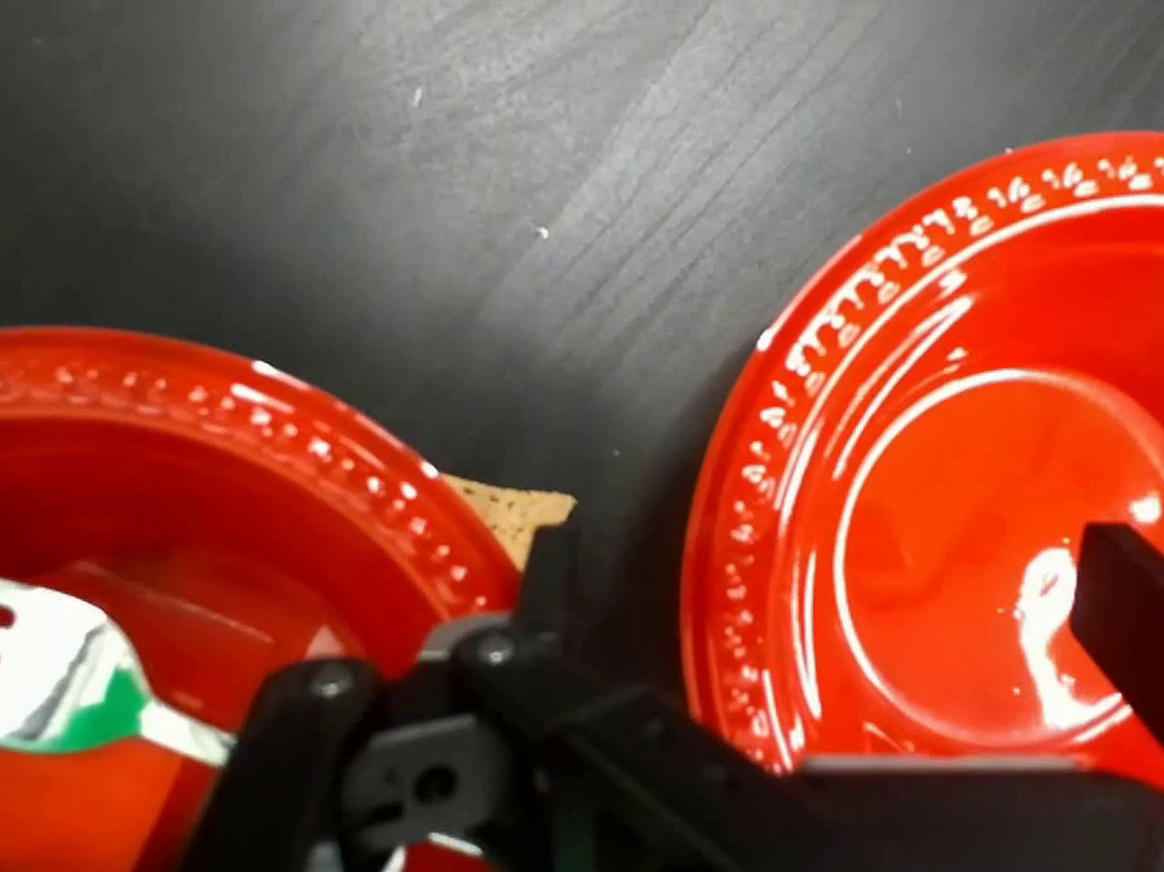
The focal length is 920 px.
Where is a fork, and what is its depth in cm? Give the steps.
Pixel: (67, 693)
Opposite edges: (14, 749), (50, 589)
Apparent size = sqrt((50 - 14)^2 + (749 - 589)^2) = 164 px
Physical size: about 2.4 cm
Depth = focal length * physical size / apparent size = 920 * 2.4 / 164 = 13.5 cm
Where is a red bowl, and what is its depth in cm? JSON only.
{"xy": [122, 467], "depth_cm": 15.6}
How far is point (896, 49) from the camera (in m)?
0.214
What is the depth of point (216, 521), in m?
0.168
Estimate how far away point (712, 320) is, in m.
0.211
